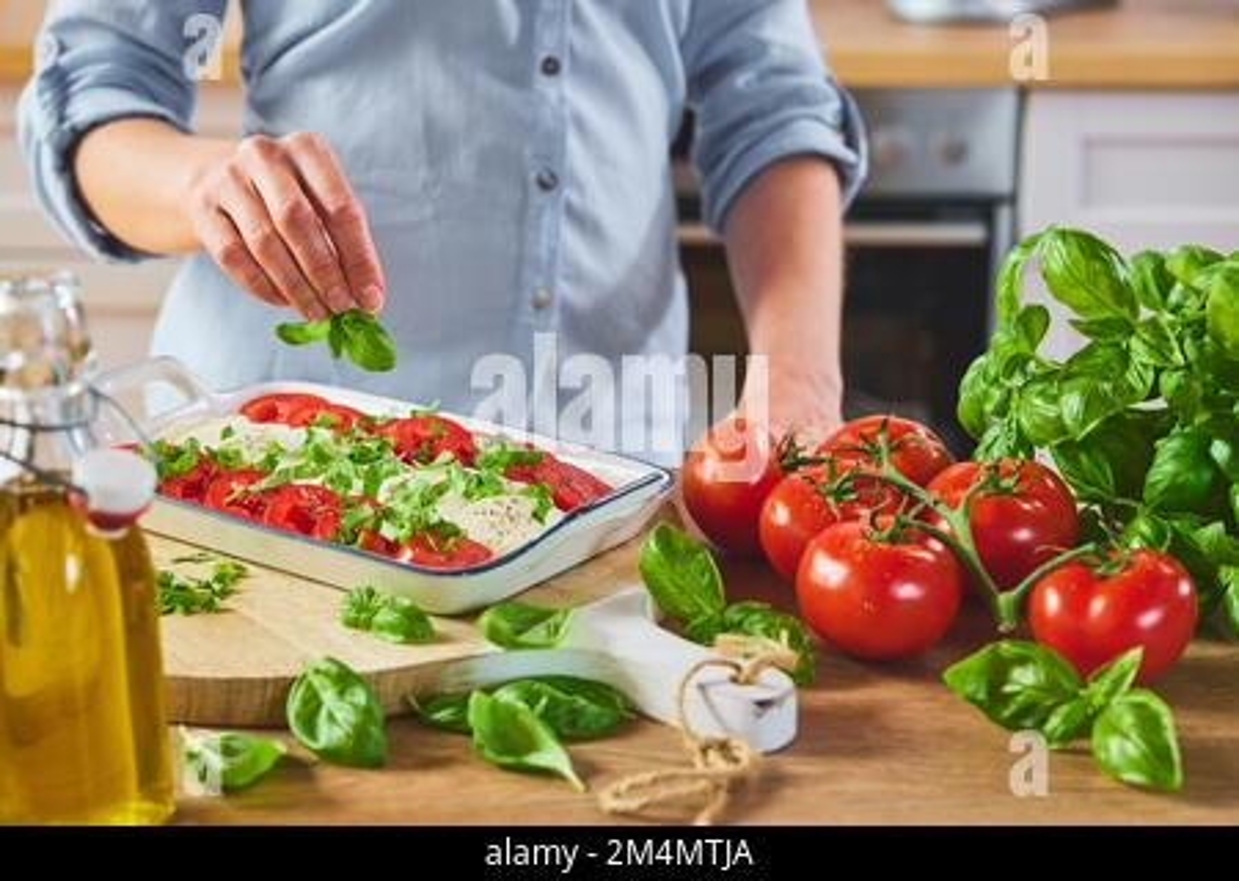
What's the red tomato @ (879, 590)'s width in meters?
0.07 m
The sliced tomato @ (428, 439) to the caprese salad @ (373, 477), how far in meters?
0.08 m
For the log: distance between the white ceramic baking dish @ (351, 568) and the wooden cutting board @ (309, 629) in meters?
0.04 m
